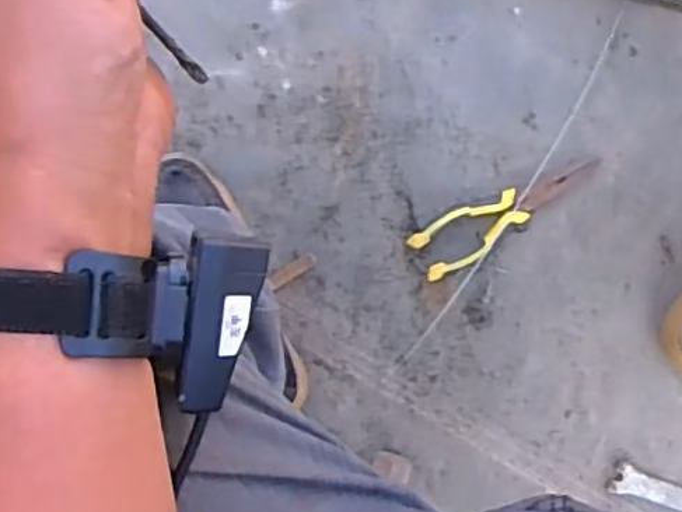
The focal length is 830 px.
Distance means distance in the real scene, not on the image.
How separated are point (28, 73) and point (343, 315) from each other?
0.551m

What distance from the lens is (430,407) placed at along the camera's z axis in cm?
79.1

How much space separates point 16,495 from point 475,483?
593 millimetres

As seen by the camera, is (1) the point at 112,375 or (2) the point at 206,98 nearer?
(1) the point at 112,375

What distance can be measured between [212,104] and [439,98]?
21.5 centimetres

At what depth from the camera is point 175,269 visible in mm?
314

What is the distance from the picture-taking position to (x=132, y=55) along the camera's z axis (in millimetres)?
282

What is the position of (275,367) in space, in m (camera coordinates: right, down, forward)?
(-0.057, 0.096, 0.708)

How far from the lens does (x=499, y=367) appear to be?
79.0 centimetres

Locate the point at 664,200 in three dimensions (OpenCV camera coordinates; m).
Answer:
(0.307, -0.052, 0.784)

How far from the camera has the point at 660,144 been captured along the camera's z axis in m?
0.785

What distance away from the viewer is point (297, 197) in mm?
789

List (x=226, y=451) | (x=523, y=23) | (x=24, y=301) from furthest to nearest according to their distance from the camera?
(x=523, y=23), (x=226, y=451), (x=24, y=301)

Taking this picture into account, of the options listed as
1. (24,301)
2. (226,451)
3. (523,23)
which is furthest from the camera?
(523,23)

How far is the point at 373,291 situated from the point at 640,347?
0.860 ft

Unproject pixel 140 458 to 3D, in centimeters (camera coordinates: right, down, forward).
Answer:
(-7.1, 7.2, 29.0)

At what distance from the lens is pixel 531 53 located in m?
0.781

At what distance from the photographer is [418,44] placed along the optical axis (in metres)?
0.785

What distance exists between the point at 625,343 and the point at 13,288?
2.118 ft

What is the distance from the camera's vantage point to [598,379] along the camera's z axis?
78.8cm

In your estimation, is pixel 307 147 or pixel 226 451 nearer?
pixel 226 451

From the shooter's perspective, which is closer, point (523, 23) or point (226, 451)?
point (226, 451)

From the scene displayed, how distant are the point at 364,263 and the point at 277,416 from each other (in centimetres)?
39.8
